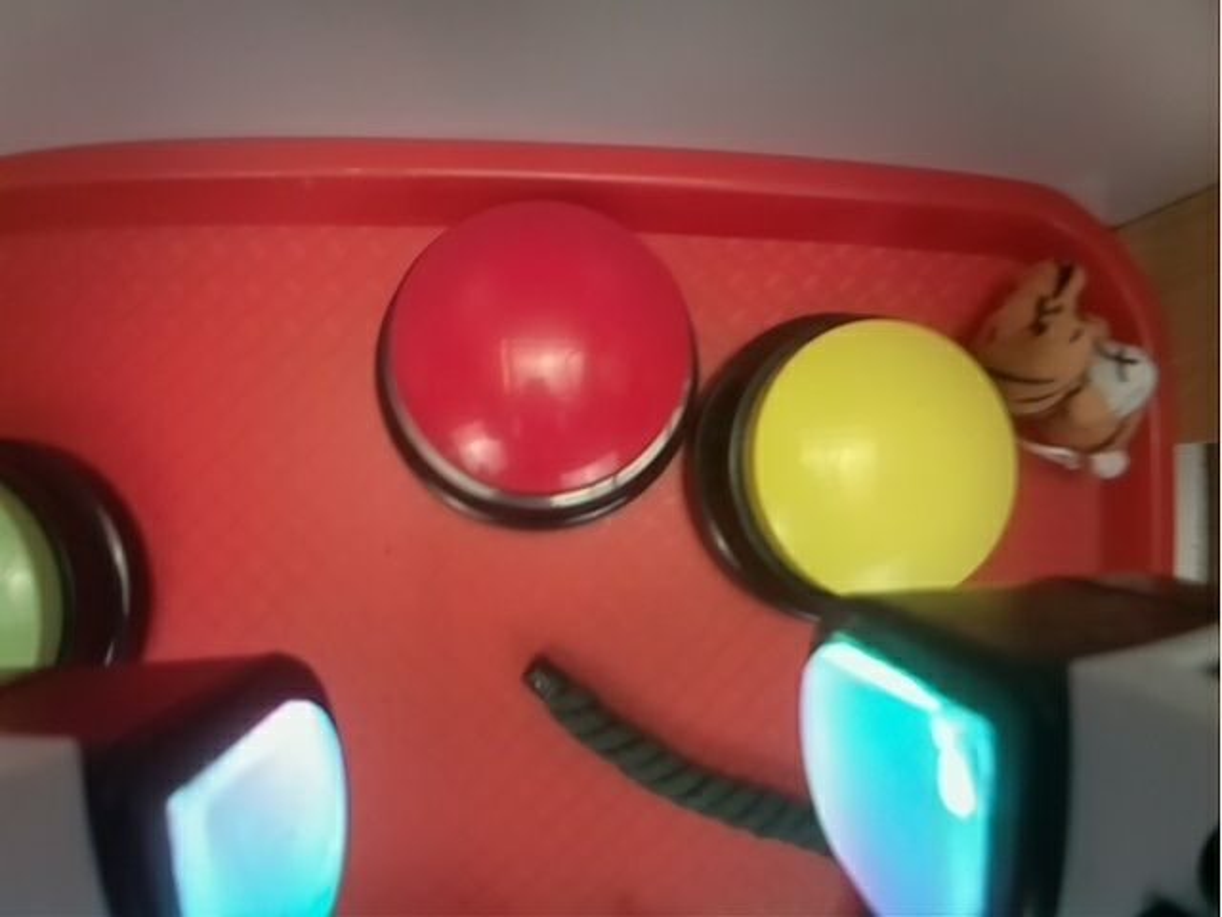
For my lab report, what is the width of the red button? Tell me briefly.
The physical width of the red button comes out to 7.5 centimeters.
